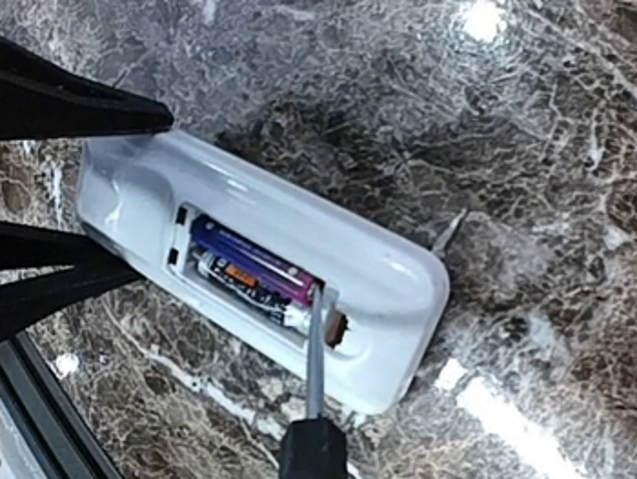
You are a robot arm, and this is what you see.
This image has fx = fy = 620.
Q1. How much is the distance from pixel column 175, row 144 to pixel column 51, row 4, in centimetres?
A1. 17.4 cm

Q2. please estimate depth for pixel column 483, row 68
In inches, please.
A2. 6.3 in

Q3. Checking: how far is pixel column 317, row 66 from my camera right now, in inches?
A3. 7.5 in

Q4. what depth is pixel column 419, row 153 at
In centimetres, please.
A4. 17.1 cm

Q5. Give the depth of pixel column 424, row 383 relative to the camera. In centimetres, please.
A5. 17.0 cm

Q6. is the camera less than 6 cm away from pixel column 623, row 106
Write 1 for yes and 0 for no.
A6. 0

